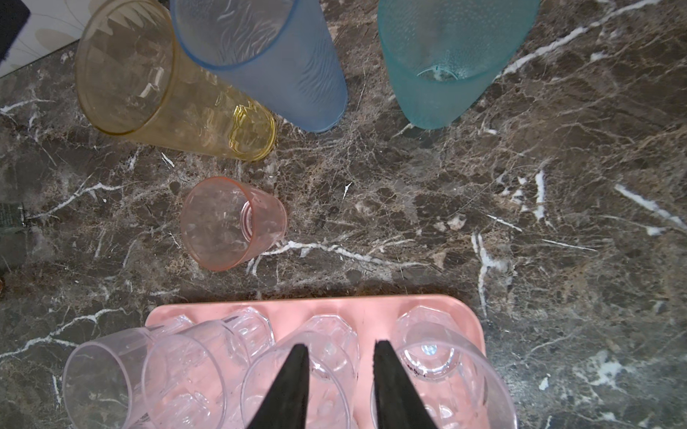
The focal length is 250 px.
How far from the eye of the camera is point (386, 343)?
9.2cm

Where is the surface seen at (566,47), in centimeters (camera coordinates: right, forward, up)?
(19.0, 21.5, 13.4)

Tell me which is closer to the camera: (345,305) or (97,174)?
(345,305)

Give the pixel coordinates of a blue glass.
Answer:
(270,59)

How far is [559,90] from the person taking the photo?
21.7 centimetres

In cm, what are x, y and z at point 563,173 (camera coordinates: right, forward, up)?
(18.8, 21.7, 3.3)

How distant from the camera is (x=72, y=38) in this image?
0.388m

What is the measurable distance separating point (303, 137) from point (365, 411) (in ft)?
0.894

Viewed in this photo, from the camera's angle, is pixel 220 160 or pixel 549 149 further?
pixel 220 160

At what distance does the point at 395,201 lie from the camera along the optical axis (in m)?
0.251

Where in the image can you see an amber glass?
[168, 82]

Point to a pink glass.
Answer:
(231, 222)

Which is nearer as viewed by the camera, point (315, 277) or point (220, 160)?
point (315, 277)

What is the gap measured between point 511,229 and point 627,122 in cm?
11.7

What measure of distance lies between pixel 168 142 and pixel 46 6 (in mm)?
395

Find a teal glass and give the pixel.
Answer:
[449,59]

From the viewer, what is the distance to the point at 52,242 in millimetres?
372

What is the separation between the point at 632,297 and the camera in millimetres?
206

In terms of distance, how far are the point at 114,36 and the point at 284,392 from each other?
0.230 metres

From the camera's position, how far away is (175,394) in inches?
8.95

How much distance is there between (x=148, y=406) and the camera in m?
0.208
